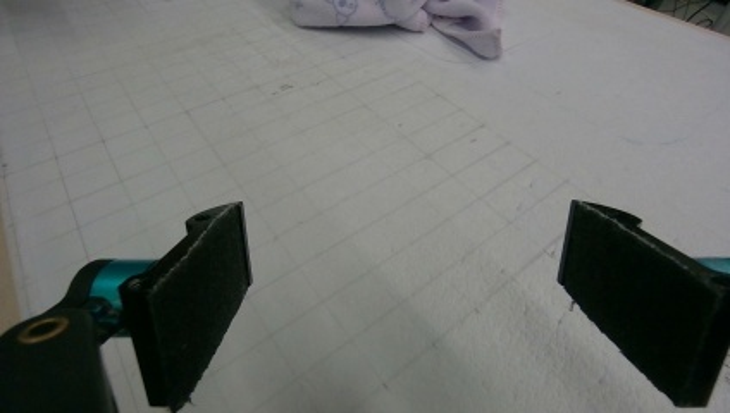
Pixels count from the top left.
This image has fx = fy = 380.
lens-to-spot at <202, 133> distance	21 centimeters
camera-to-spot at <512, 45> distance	29 centimeters
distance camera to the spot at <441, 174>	20 centimeters
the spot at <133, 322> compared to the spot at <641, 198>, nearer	the spot at <133, 322>
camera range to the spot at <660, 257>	7 centimeters
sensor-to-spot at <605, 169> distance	21 centimeters
